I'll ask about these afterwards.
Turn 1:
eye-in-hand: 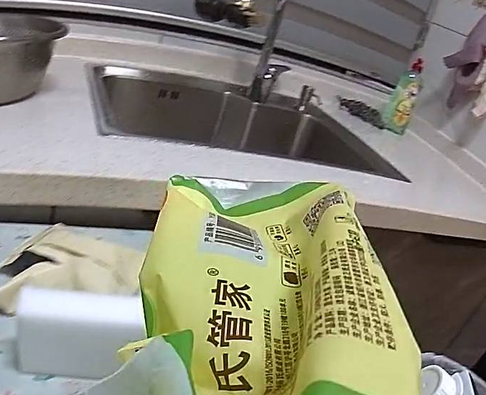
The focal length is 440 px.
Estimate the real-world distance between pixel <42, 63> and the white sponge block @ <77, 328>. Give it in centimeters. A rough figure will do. About 48 centimeters
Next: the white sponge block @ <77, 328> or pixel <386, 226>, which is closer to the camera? The white sponge block @ <77, 328>
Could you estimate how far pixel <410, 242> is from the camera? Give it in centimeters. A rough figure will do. About 76 centimeters
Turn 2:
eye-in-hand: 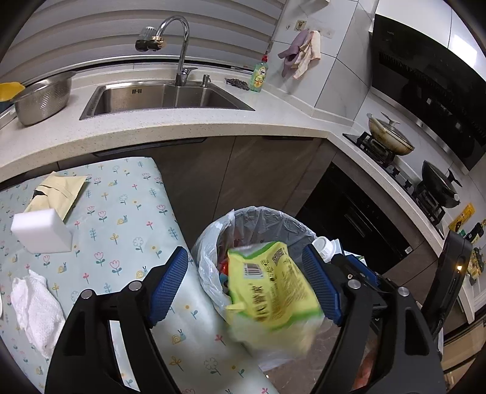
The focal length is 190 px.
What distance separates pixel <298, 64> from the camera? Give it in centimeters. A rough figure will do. About 76 centimeters
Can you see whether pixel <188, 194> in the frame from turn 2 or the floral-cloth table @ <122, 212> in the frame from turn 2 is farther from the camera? Pixel <188, 194> in the frame from turn 2
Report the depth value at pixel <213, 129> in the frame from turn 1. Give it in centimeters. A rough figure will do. About 103 centimeters
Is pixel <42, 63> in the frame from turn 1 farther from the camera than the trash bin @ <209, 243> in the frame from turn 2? Yes
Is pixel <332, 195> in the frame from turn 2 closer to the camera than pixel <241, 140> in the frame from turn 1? Yes
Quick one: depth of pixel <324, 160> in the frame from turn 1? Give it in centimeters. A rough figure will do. About 101 centimeters
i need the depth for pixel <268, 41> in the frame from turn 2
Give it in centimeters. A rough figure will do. About 88 centimeters
